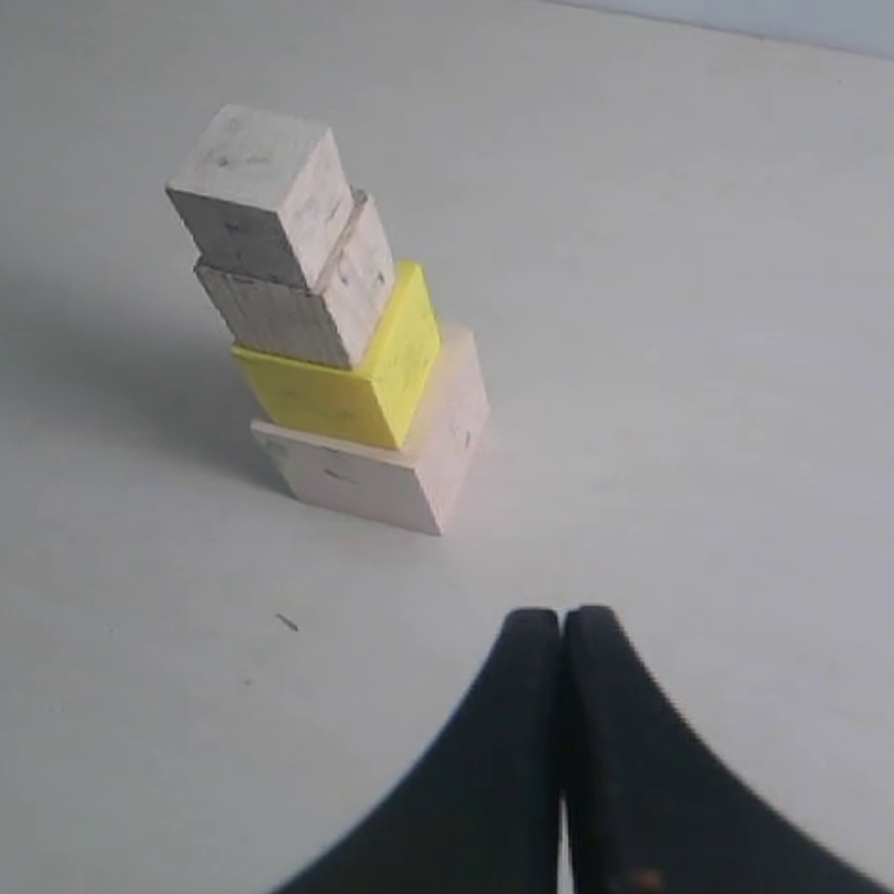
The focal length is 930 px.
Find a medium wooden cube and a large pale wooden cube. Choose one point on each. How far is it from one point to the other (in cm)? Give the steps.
Medium wooden cube: at (322, 326), depth ≈ 33.5 cm
Large pale wooden cube: at (408, 487), depth ≈ 42.7 cm
Gap in the image plane ≈ 6.7 cm
Depth gap = 42.7 − 33.5 = 9.2 cm
Distance = √(gap in the image plane² + depth gap²) = √(6.7² + 9.2²) = 11.4 cm
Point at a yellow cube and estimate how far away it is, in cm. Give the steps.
Location: (366, 406)
Opposite edges: (273, 420), (440, 334)
Size in pixels = √((440 − 273)² + (420 − 334)²) = 188 px
Real size ≈ 8.2 cm
Depth = focal length × real size ÷ size in pixels = 930 × 8.2 ÷ 188 = 40.6 cm
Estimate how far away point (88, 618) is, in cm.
46.7
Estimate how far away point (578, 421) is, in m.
0.503
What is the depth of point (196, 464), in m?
0.507
